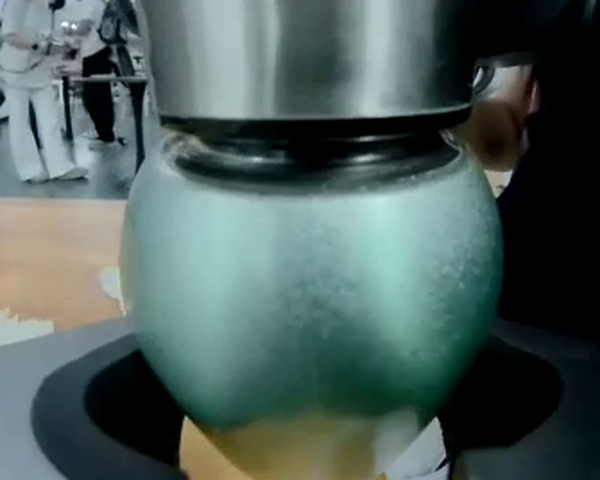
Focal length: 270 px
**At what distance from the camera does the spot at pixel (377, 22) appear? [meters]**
Maybe 0.033 m.

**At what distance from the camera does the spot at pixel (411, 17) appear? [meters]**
Maybe 0.033 m.

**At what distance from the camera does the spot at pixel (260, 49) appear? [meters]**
Maybe 0.035 m.

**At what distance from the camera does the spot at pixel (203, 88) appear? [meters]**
Maybe 0.040 m.

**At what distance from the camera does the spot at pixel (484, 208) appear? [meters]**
Maybe 0.049 m.

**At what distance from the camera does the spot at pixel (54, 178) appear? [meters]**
Maybe 1.514 m.

